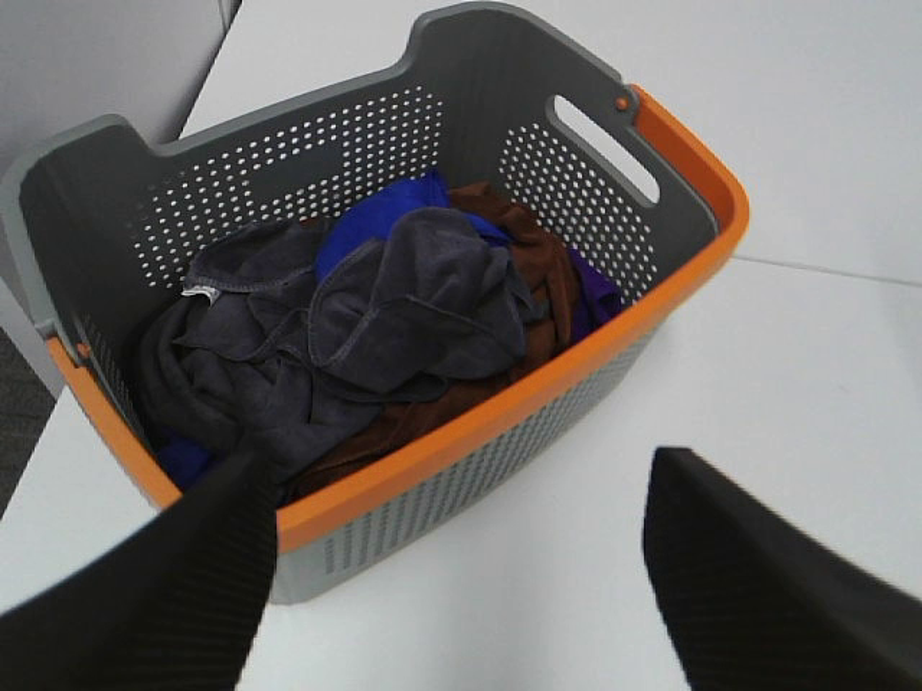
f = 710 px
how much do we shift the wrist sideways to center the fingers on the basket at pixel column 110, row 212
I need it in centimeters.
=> 20.7 to the left
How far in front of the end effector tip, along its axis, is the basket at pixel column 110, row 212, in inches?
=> 13.1
